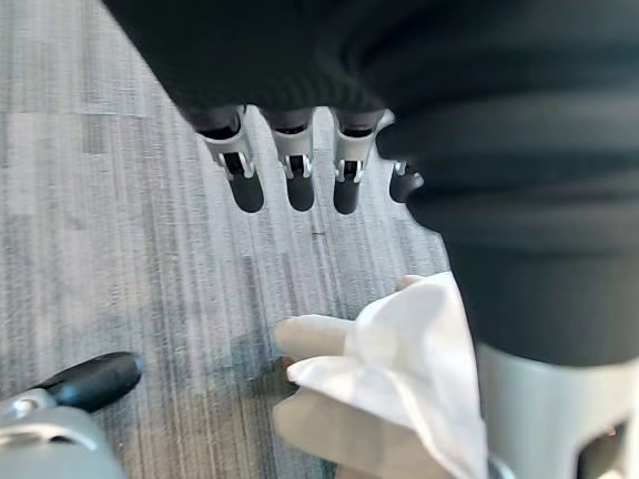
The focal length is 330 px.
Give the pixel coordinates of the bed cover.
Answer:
(408,364)

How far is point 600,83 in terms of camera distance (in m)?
0.045

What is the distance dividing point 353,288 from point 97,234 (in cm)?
45.5

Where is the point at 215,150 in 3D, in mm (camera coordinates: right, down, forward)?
(-40, -35, 132)

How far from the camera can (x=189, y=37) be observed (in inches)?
2.72

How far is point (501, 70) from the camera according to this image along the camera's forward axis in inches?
1.88

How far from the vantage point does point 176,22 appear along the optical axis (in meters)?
0.066

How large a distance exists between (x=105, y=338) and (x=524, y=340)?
602 millimetres

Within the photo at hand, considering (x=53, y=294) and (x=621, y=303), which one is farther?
(x=53, y=294)

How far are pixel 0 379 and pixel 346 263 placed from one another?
1.832 ft

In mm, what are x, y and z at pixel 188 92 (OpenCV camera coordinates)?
(-33, -37, 87)

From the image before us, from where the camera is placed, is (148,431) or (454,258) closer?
(454,258)

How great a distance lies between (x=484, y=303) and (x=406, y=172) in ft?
0.357

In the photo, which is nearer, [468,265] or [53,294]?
[468,265]

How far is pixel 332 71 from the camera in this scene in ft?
0.236

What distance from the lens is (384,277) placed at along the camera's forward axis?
0.700 metres

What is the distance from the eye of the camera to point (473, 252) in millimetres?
67

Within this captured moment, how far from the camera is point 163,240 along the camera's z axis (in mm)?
580
